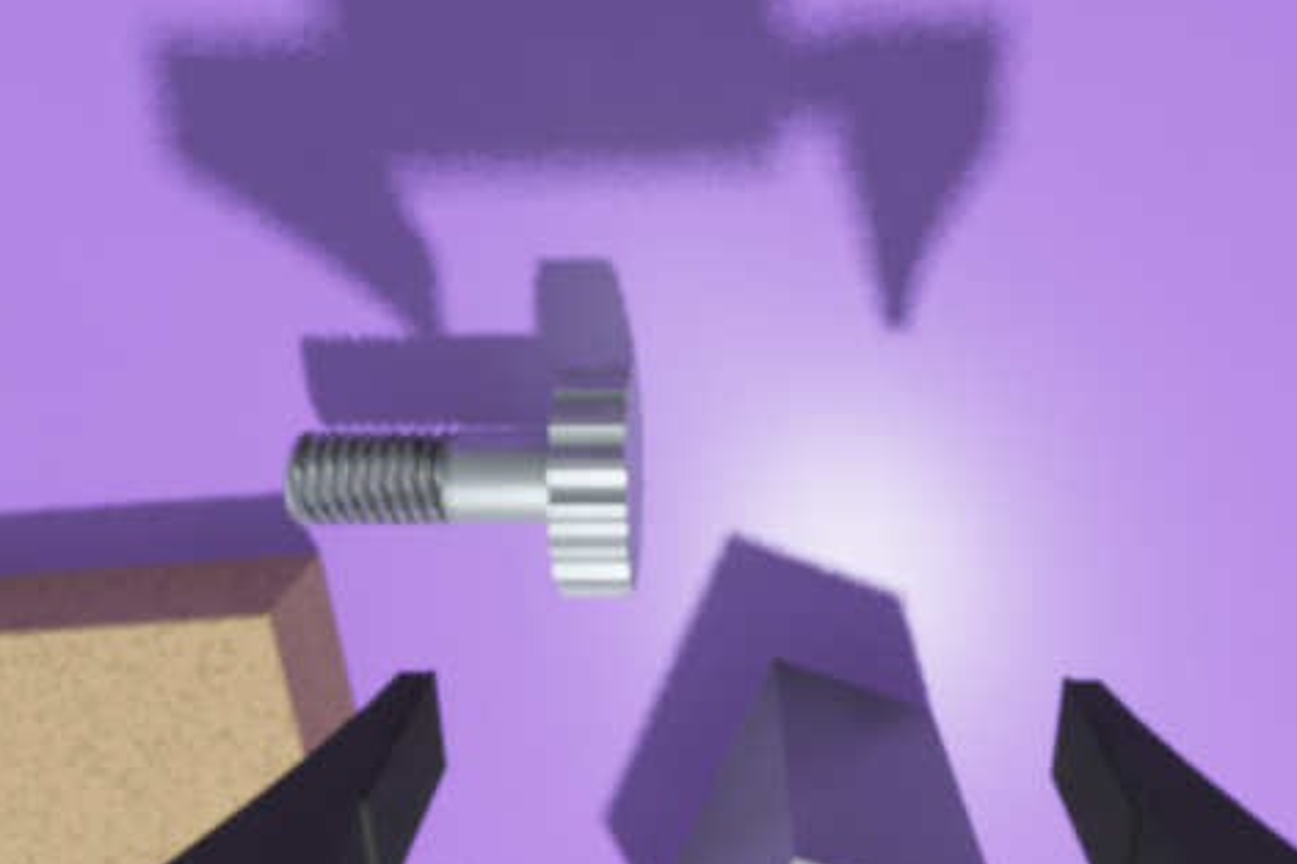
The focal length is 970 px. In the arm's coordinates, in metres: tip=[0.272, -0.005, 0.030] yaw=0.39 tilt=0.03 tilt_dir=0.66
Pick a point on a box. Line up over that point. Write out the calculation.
Box: at (147, 760)
Where the gripper would land: (735, 497)
Error right in the picture ≈ -0.129 m
Error up in the picture ≈ -0.050 m
Picture right, in the arm's axes = (cos(yaw), sin(yaw)) = (cos(0.39), sin(0.39)) = (0.925, 0.380)
Picture up, in the arm's axes = (-sin(yaw), cos(yaw)) = (-0.380, 0.925)
Move = error right × picture right + error up × picture up = -0.129 × (0.925, 0.380) + (-0.050) × (-0.380, 0.925) = (-0.100, -0.095) m
New position = tip + move = (0.272, -0.005) + (-0.100, -0.095) = (0.172, -0.100) m
Distance to move = √((-0.100)² + (-0.095)²) = 0.138 m
Already lined up (within 0.02 m)? 0.138 ≥ 0.02, so no
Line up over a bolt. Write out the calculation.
Bolt: at (500, 478)
Where the gripper would land: (735, 497)
Error right in the picture ≈ -0.045 m
Error up in the picture ≈ 0.019 m
Picture right, in the arm's axes = (cos(yaw), sin(yaw)) = (cos(0.39), sin(0.39)) = (0.925, 0.380)
Picture up, in the arm's axes = (-sin(yaw), cos(yaw)) = (-0.380, 0.925)
Move = error right × picture right + error up × picture up = -0.045 × (0.925, 0.380) + 0.019 × (-0.380, 0.925) = (-0.049, 0.000) m
New position = tip + move = (0.272, -0.005) + (-0.049, 0.000) = (0.223, -0.005) m
Distance to move = √((-0.049)² + 0.000²) = 0.049 m
Already lined up (within 0.02 m)? 0.049 ≥ 0.02, so no
